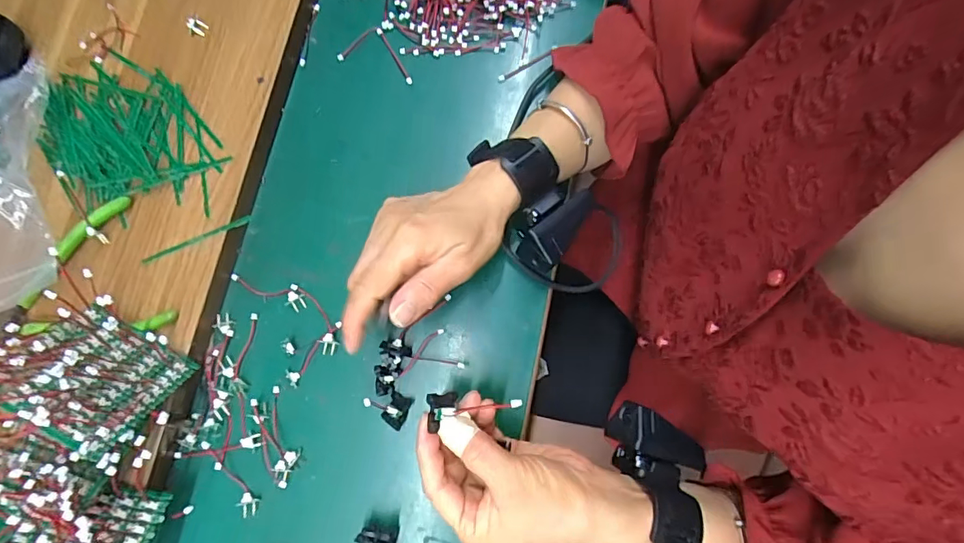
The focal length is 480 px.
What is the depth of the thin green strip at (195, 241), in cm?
36.5
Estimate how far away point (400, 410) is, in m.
0.358
